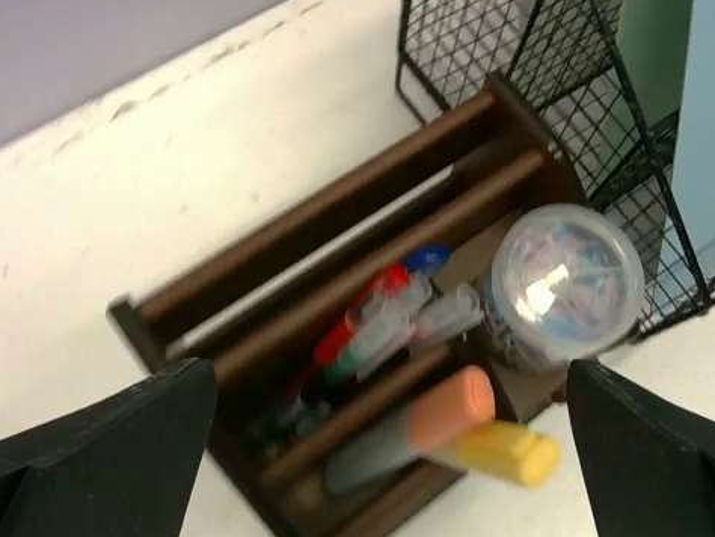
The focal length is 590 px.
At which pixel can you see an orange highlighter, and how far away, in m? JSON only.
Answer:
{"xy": [445, 409], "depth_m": 0.232}

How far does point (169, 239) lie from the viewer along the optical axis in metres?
0.365

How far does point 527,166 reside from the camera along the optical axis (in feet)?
0.799

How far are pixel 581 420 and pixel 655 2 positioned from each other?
17.8 cm

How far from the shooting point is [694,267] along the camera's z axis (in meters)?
0.235

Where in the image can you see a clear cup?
(566, 284)

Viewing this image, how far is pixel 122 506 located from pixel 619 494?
0.092m

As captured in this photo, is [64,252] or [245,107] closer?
[64,252]

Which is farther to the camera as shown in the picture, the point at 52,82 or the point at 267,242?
the point at 52,82

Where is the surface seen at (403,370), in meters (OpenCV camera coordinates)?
(0.019, 0.042, 0.240)

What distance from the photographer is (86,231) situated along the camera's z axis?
0.367 metres

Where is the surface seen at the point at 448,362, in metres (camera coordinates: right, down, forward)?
(0.039, 0.040, 0.245)

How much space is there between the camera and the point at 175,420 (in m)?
0.129

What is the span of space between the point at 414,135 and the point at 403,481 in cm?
16.6

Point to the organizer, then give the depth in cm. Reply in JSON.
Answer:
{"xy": [334, 208], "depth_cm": 23.9}

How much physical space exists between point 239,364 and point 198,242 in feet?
0.542

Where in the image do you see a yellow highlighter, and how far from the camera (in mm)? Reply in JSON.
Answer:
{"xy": [512, 454], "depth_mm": 216}

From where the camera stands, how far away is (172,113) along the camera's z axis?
0.393m

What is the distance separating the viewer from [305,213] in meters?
0.233

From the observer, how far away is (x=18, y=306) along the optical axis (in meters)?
0.351

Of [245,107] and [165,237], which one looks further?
[245,107]
